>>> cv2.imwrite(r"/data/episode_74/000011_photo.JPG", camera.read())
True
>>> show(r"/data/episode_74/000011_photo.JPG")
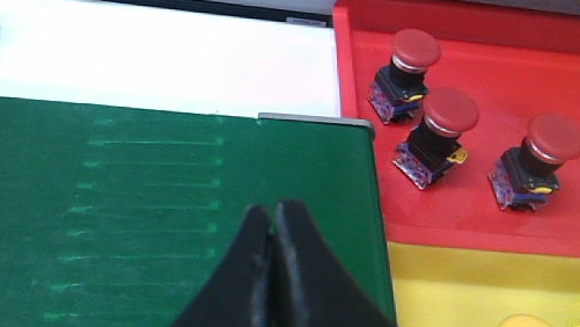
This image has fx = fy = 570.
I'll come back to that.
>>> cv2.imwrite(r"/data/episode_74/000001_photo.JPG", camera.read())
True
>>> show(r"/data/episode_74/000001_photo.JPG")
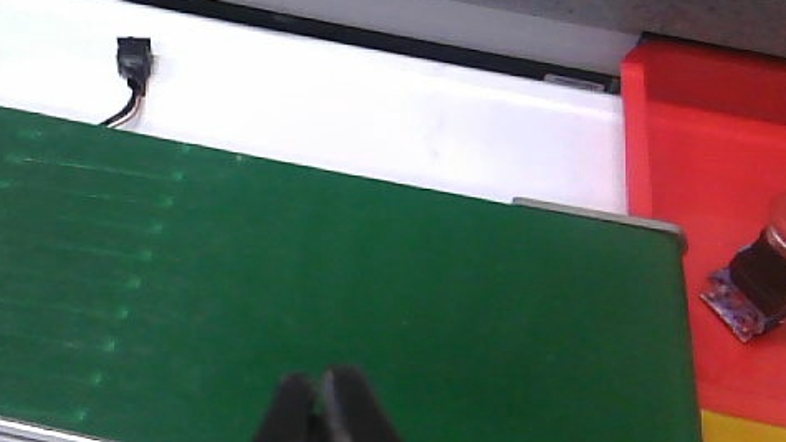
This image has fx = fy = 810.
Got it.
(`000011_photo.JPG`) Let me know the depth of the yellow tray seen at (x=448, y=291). About 38.0 cm
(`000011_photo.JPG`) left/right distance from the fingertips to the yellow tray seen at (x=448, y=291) Right by 11.3 cm
